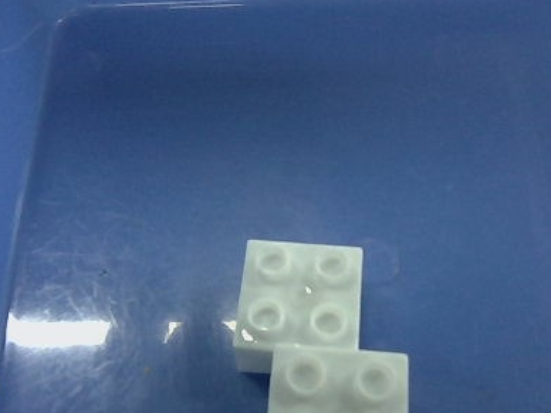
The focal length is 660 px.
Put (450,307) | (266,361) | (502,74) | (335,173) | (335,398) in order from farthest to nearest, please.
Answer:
(502,74) > (335,173) > (450,307) > (266,361) > (335,398)

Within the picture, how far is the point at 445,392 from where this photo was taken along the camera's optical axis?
17.7 centimetres

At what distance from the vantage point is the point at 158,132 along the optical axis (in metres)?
0.228

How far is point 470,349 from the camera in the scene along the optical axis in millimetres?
184

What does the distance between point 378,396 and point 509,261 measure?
2.94 inches

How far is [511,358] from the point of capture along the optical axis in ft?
0.597

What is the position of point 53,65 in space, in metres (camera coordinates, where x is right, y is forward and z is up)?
(-0.081, 0.246, 0.051)

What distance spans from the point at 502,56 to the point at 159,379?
0.165 m

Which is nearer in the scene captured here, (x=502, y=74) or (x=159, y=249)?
(x=159, y=249)

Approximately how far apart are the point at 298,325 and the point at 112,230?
0.074m

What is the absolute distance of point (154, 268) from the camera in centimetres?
20.0

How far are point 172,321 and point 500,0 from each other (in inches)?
6.84

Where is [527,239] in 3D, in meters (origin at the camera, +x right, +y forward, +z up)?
(0.078, 0.202, -0.010)

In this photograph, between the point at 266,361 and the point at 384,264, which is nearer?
the point at 266,361

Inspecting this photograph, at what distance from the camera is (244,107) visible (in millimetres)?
233

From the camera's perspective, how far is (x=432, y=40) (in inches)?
9.73

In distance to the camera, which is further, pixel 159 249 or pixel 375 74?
pixel 375 74

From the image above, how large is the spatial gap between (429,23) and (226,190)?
0.104 m

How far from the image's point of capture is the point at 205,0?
0.850 ft

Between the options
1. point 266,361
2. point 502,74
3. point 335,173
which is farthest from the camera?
point 502,74

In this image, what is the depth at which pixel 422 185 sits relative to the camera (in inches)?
8.42

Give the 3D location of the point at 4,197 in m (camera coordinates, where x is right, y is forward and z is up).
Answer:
(-0.086, 0.212, 0.003)

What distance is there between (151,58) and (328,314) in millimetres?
128
